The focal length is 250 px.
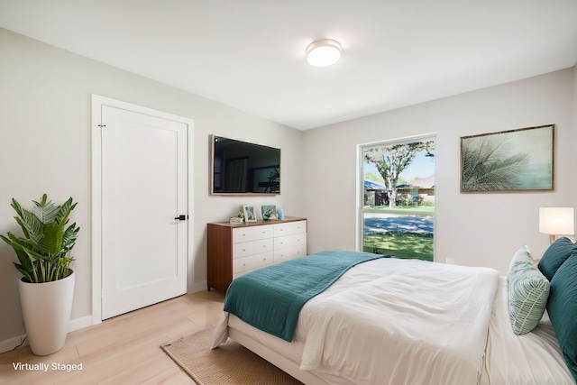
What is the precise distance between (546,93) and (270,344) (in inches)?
143

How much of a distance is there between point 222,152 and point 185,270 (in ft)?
5.24

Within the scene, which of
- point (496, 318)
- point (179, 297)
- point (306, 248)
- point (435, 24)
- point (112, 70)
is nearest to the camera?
point (496, 318)

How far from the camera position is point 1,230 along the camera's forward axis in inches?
78.0

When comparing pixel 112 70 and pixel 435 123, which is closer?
pixel 112 70

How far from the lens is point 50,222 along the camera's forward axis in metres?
2.01

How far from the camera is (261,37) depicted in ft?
6.77

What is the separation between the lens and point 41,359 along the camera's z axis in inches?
74.7

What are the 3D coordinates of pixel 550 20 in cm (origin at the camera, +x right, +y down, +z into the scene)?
(193, -127, 186)

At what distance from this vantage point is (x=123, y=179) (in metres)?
2.62

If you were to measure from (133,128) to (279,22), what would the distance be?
188 cm

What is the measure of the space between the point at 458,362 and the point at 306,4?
2.17 meters

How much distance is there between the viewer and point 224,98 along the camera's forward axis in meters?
3.37

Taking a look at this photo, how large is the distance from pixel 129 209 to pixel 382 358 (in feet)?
8.68

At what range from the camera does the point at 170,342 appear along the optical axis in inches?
83.0

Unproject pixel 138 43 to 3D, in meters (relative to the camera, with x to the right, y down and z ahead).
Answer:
(-1.29, -1.28, 2.17)

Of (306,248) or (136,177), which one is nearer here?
(136,177)

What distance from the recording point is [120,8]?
1.76 metres

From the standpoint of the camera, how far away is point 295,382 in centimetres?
166

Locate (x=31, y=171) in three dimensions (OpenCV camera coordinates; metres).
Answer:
(-2.15, -0.17, 2.11)

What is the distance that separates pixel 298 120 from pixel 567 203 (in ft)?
11.3

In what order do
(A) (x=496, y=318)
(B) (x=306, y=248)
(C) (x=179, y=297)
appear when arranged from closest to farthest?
(A) (x=496, y=318) < (C) (x=179, y=297) < (B) (x=306, y=248)

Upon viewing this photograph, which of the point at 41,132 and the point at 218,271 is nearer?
the point at 41,132
